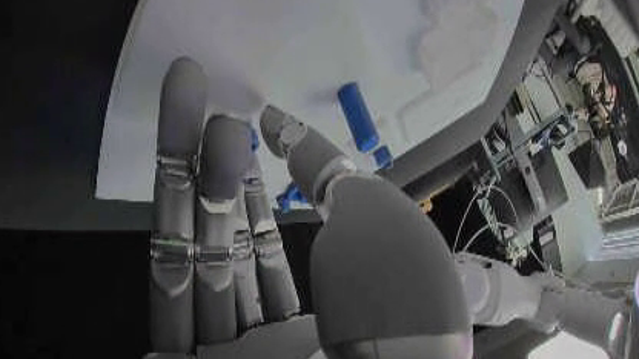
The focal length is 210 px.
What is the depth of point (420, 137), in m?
0.304
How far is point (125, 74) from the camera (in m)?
0.072
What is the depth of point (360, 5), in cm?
9.5
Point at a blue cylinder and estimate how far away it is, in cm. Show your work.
Location: (357, 114)
Endpoints: (346, 85), (370, 148)
Size in the image = √((370 − 346)² + (148 − 85)²) = 67 px
Physical size ≈ 4.0 cm
Distance from the camera = focal length × physical size / size in the image = 210 × 4.0 / 67 = 12.5 cm
